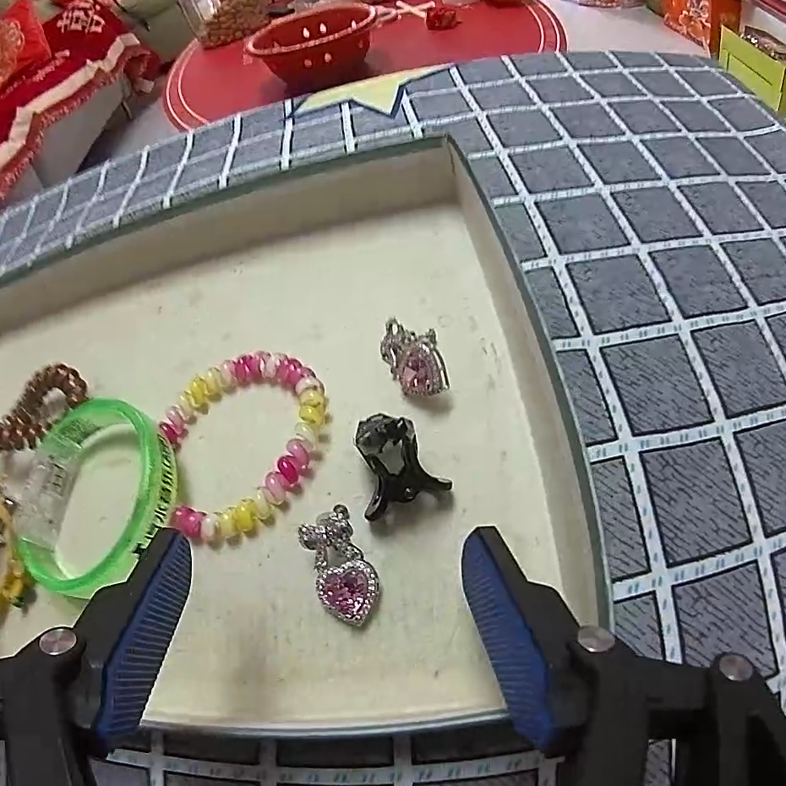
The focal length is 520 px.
A string stretched from the tray at 302,265 to the pink heart pendant at 349,590 would measure 5.6 inches.
Looking at the tray at 302,265 and the pink heart pendant at 349,590, what sits nearer the lens is the pink heart pendant.
Edge to edge, the pink heart pendant at 349,590 spans 0.7 inches.
